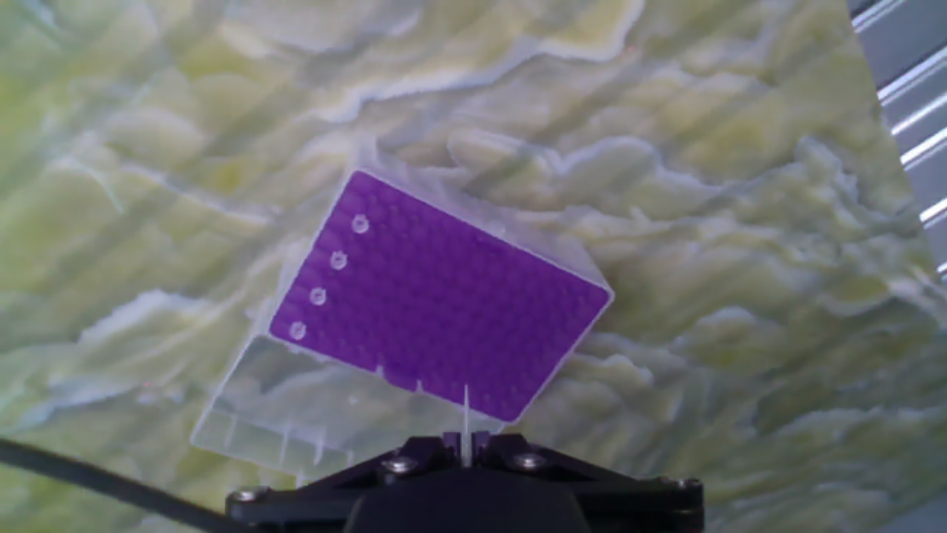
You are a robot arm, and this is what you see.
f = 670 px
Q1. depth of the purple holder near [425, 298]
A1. 26.8cm.

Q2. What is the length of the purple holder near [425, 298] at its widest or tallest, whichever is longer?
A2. 11.8cm.

